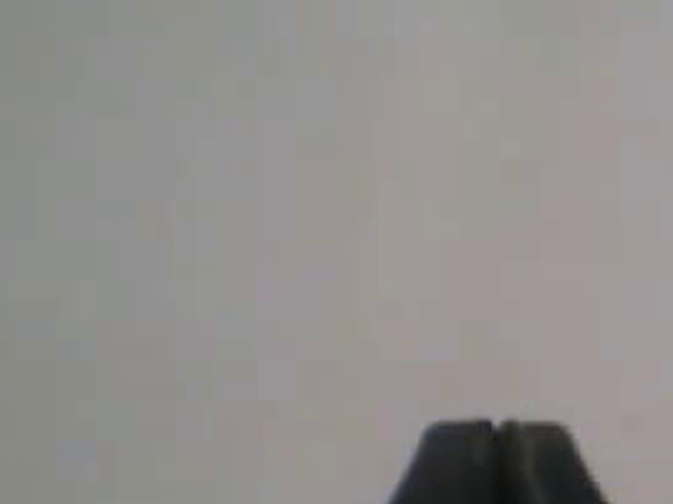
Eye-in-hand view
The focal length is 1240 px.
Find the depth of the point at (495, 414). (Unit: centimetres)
68.8 centimetres
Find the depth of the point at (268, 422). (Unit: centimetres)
69.8 centimetres
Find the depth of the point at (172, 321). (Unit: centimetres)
68.6 centimetres
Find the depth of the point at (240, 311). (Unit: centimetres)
68.1 centimetres
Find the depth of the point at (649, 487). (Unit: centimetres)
69.2 centimetres
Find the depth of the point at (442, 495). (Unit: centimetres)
9.9 centimetres
